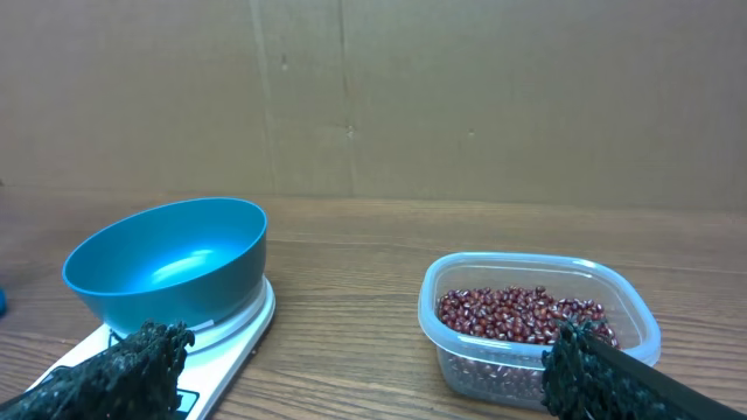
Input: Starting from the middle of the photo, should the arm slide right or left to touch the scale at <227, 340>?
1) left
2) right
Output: 1)
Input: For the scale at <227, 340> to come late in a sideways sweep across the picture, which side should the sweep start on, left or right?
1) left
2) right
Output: 2)
